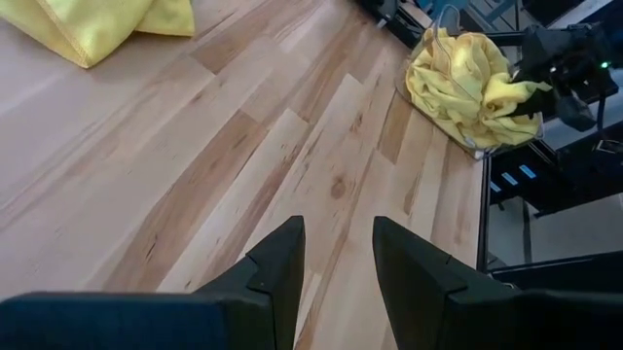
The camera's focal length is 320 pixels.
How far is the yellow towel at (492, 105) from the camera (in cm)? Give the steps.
True size ≈ 23.5 cm
Endpoints: (422, 50), (532, 136)
Size in the image = √((532 - 422)² + (136 - 50)²) = 140 px
Depth = focal length · true size / size in the image = 320 · 23.5 / 140 = 53.7 cm
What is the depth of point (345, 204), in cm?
39.1
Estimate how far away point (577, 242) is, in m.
2.374
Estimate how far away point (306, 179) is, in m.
0.376
